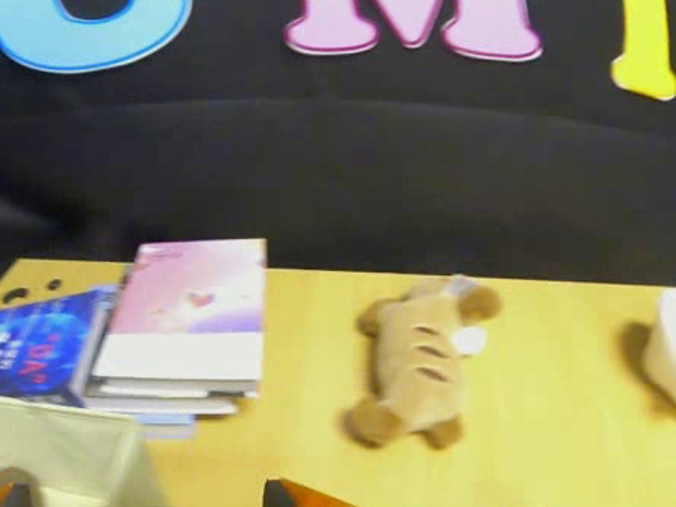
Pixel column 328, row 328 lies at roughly 61 cm from the camera.
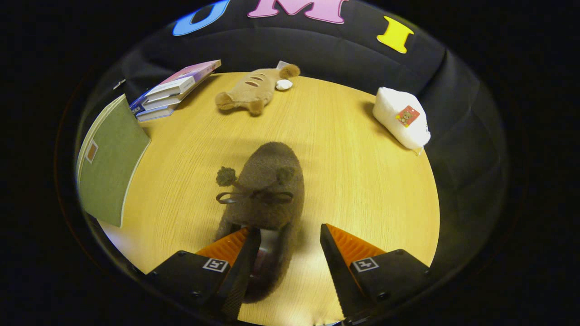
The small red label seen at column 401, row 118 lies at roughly 24 cm from the camera.
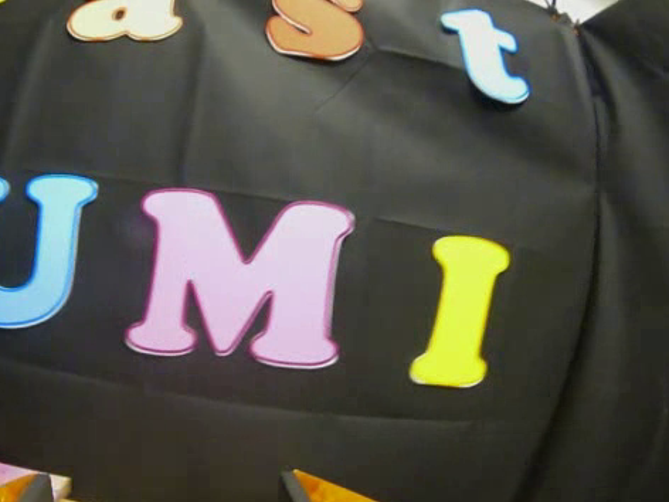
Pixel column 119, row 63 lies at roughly 80 cm from the camera.
